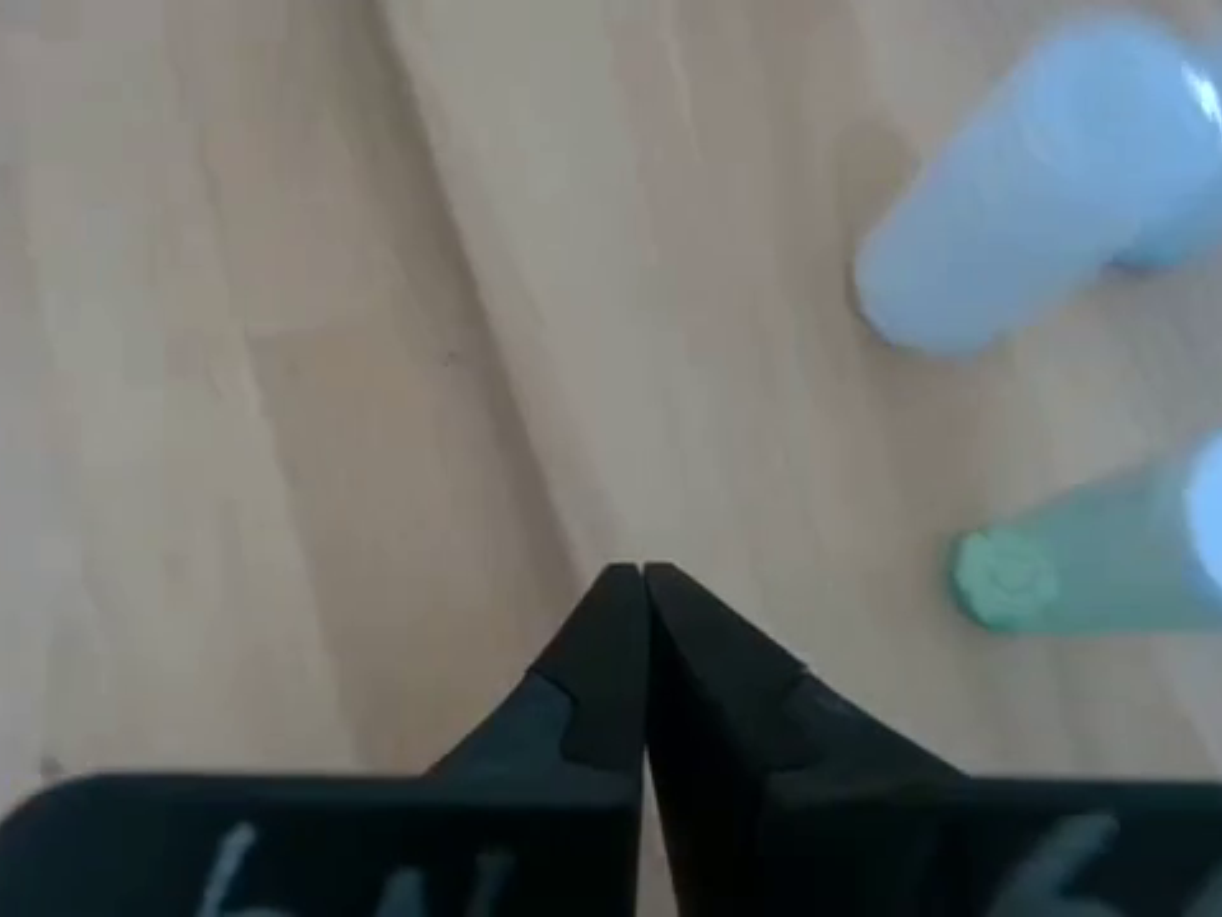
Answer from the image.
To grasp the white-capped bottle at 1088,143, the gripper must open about 3.3cm.
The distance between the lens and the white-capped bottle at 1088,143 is 11.9cm.
